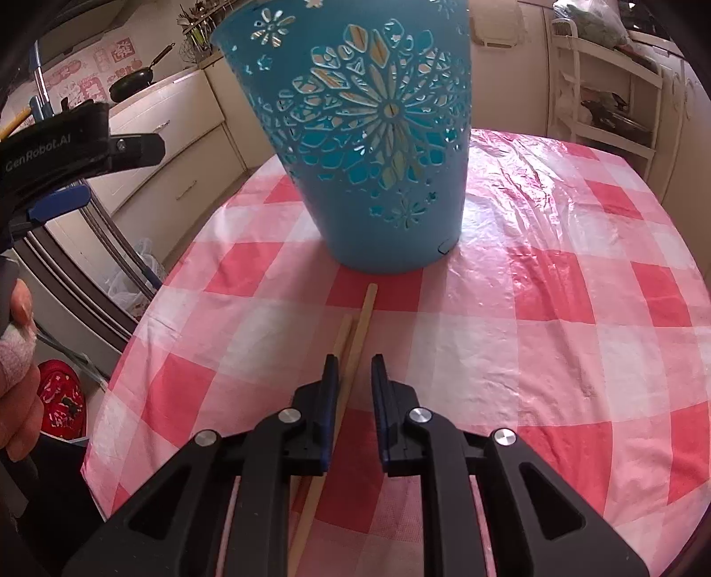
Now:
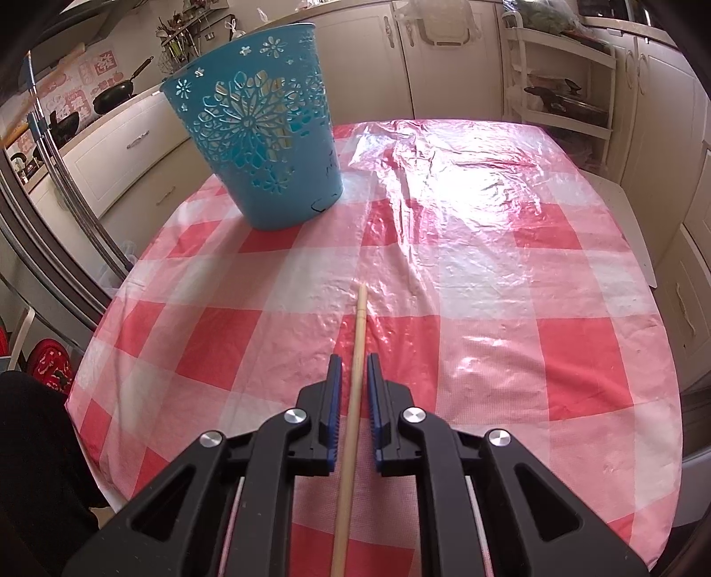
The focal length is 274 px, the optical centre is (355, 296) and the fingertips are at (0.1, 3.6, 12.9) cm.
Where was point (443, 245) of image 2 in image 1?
[599, 324]
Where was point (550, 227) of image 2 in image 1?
[671, 299]
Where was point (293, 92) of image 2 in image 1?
[457, 81]
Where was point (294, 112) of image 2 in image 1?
[455, 111]
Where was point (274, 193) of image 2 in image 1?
[399, 228]
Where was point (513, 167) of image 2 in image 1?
[625, 214]
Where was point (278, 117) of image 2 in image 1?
[437, 114]
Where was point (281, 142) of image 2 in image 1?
[429, 153]
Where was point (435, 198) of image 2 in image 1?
[573, 251]
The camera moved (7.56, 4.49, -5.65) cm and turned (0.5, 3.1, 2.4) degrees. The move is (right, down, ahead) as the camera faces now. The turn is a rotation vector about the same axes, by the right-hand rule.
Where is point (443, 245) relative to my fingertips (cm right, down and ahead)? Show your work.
Match in image 1: (599, 324)
Lens distortion: too large to triangulate
Depth by eye ~ 17.2 cm
Right of the camera ~ 5.8 cm
Down from the camera ~ -3.4 cm
From the fingertips = (right, down, depth) - fingertips = (5.8, -3.4, 17.2) - (0.1, 3.6, 12.9) = (5.7, -7.0, 4.3) cm
Between the fingers? no
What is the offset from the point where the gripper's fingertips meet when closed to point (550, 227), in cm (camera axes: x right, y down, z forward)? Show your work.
Match in image 1: (671, 299)
Lens distortion: too large to triangulate
Depth by eye ~ 16.0 cm
Right of the camera ~ 14.4 cm
Down from the camera ~ -5.1 cm
From the fingertips = (right, down, depth) - fingertips = (14.4, -5.1, 16.0) - (0.1, 3.6, 12.9) = (14.3, -8.7, 3.1) cm
Between the fingers? no
